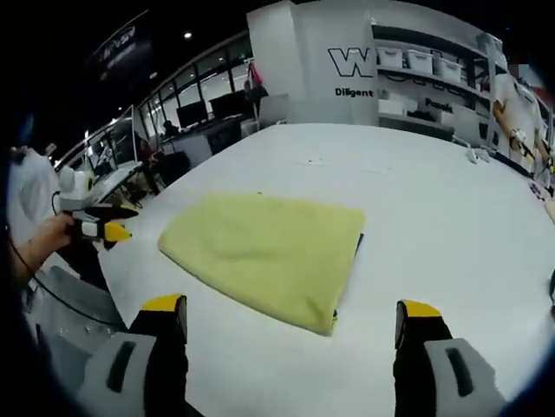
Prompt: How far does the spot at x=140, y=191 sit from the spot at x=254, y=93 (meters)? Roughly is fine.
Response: 2.85 meters

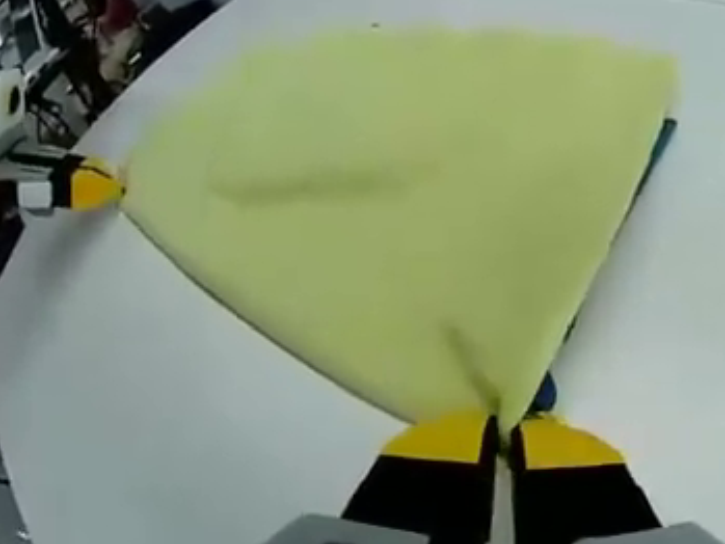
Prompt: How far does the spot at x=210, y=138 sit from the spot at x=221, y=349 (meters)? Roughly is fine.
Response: 0.17 meters

